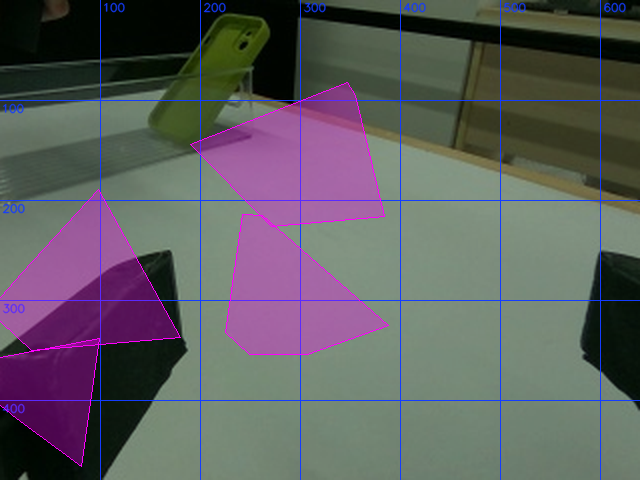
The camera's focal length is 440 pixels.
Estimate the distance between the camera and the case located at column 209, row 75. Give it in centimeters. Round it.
Approximately 41 cm

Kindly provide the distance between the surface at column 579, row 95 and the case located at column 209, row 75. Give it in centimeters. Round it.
Approximately 125 cm

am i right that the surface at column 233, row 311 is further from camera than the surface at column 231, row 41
No

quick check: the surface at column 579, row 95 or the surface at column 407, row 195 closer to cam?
The surface at column 407, row 195

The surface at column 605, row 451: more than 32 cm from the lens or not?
No

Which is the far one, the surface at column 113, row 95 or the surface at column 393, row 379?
The surface at column 113, row 95

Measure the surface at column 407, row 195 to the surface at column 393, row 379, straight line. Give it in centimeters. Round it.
Approximately 20 cm

